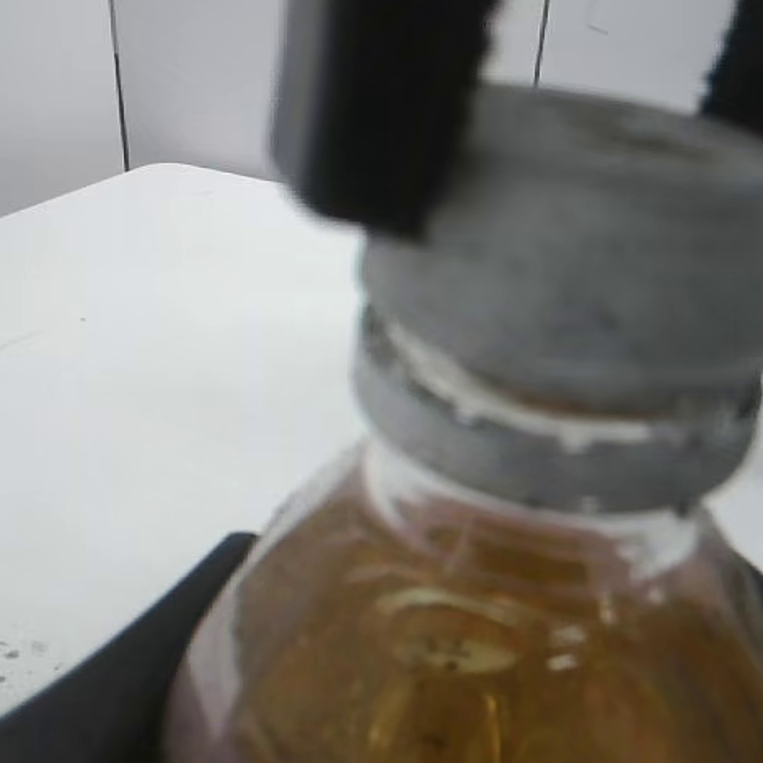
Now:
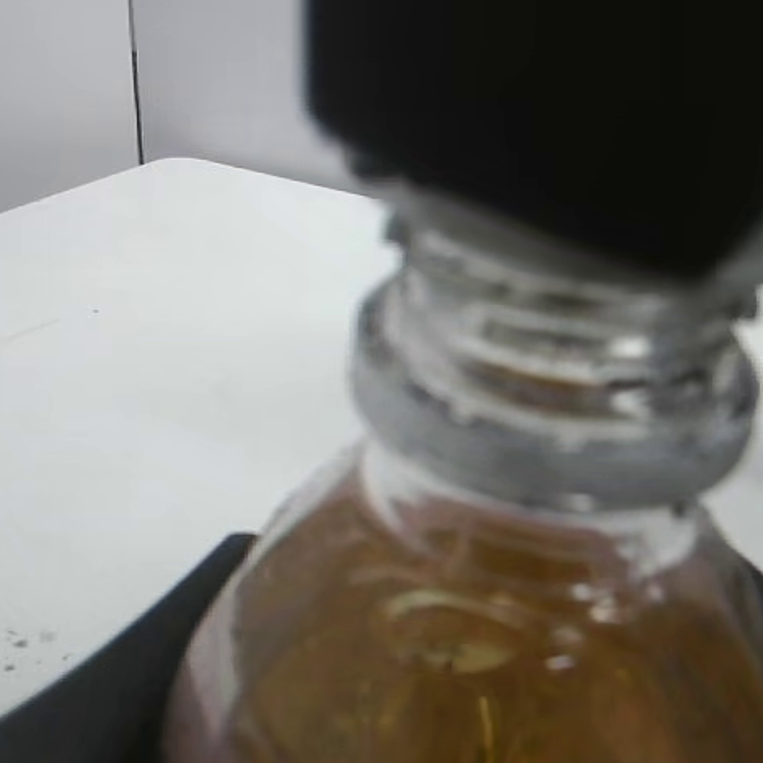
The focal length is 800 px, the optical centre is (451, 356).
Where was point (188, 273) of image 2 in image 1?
[175, 278]
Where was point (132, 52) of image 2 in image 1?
[115, 55]
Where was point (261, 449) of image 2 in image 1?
[252, 452]
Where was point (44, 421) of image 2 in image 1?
[32, 430]
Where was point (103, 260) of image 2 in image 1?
[89, 267]
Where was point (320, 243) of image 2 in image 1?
[307, 245]
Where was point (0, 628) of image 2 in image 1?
out of view
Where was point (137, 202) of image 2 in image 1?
[123, 209]
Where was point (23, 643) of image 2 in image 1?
[14, 654]
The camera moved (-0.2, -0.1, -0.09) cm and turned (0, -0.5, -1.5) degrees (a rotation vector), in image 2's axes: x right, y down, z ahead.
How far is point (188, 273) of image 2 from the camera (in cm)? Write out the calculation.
Match in image 1: (175, 278)
Lens distortion: small
Without the rotation = (175, 278) rotated by (0, 0.5, 1.5) degrees = (185, 271)
Shift in x = 185 - 188 = -3 px, too small to triangulate
Depth: about 48.7 cm
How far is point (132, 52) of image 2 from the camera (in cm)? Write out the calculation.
Match in image 1: (115, 55)
Lens distortion: small
Without the rotation = (115, 55) rotated by (0, 0.5, 1.5) degrees = (131, 48)
Shift in y = 48 - 52 = -4 px, too small to triangulate
Depth: about 67.6 cm
